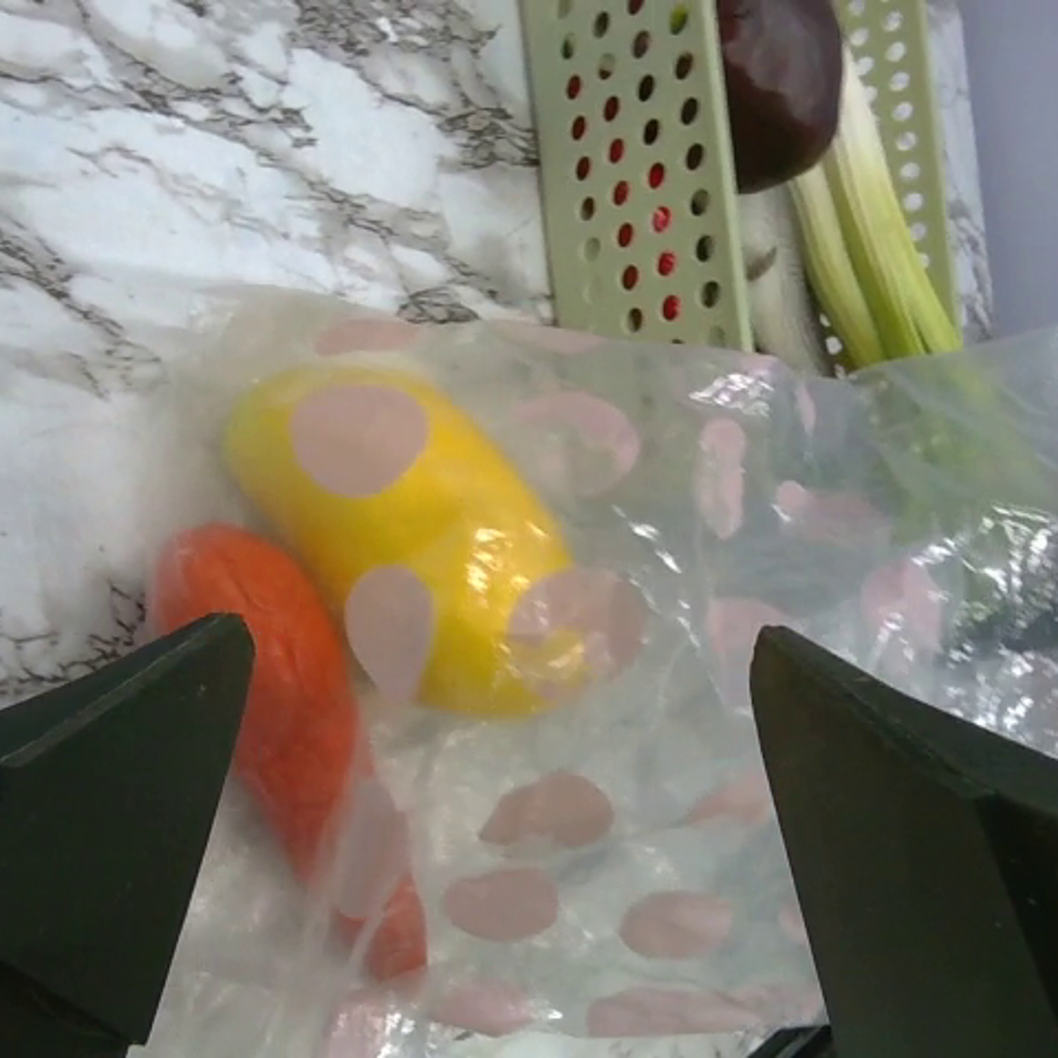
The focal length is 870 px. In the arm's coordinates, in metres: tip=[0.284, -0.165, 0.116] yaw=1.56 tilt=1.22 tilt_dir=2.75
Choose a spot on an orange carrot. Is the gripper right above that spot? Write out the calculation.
Orange carrot: at (305, 750)
Going straight down, the gripper lands at: (310, 659)
Error right in the image ≈ 0.002 m
Error up in the image ≈ -0.020 m
Image right, in the arm's axes = (cos(yaw), sin(yaw)) = (cos(1.56), sin(1.56)) = (0.011, 1.000)
Image up, in the arm's axes = (-sin(yaw), cos(yaw)) = (-1.000, 0.011)
Move = error right × image right + error up × image up = 0.002 × (0.011, 1.000) + (-0.020) × (-1.000, 0.011) = (0.020, 0.002) m
Target = tip + move = (0.284, -0.165) + (0.020, 0.002) = (0.304, -0.163) m
Length of the move = √(0.020² + 0.002²) = 0.02010 m
Lined up (within 0.02 m)? 0.02010 ≥ 0.02, so no
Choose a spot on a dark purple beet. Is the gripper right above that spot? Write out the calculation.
Dark purple beet: at (779, 45)
Going straight down, the gripper lands at: (310, 659)
Error right in the image ≈ 0.131 m
Error up in the image ≈ 0.201 m
Image right, in the arm's axes = (cos(yaw), sin(yaw)) = (cos(1.56), sin(1.56)) = (0.011, 1.000)
Image up, in the arm's axes = (-sin(yaw), cos(yaw)) = (-1.000, 0.011)
Move = error right × image right + error up × image up = 0.131 × (0.011, 1.000) + 0.201 × (-1.000, 0.011) = (-0.200, 0.133) m
Target = tip + move = (0.284, -0.165) + (-0.200, 0.133) = (0.084, -0.032) m
Length of the move = √((-0.200)² + 0.133²) = 0.240 m
Lined up (within 0.02 m)? 0.240 ≥ 0.02, so no
